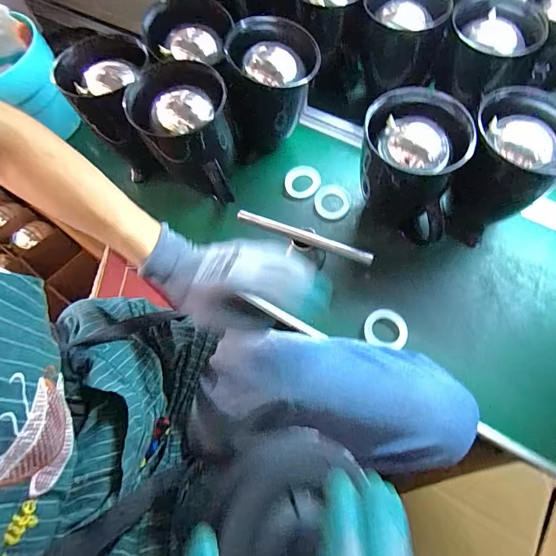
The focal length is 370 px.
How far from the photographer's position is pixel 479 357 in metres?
0.508

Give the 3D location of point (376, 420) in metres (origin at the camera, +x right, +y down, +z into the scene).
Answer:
(0.098, 0.137, 0.376)

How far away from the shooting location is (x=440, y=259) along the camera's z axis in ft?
1.786

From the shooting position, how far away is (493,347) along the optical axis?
0.509 m

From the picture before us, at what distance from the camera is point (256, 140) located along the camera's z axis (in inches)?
23.99

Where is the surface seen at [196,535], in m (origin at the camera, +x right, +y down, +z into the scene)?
(-0.043, 0.138, 0.224)

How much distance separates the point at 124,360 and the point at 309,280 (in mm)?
210

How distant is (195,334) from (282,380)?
0.397ft

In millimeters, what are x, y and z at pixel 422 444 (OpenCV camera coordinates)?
(137, 153, 360)

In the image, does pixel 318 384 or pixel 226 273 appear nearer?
pixel 226 273

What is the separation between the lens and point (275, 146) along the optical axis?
0.621m

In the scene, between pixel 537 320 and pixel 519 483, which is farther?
pixel 537 320

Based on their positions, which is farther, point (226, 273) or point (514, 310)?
point (514, 310)

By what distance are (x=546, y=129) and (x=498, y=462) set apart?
1.376ft

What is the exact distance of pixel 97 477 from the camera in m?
0.365

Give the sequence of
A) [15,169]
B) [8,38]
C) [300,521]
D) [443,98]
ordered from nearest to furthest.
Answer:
[300,521], [15,169], [443,98], [8,38]

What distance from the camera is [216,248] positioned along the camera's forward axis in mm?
415

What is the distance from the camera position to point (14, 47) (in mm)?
631

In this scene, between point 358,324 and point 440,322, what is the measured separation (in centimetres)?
11.8

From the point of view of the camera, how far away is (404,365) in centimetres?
39.5

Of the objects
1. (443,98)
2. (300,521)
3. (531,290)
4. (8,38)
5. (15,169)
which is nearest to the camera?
(300,521)

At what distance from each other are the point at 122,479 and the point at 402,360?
0.288 meters

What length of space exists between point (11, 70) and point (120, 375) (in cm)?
56.9
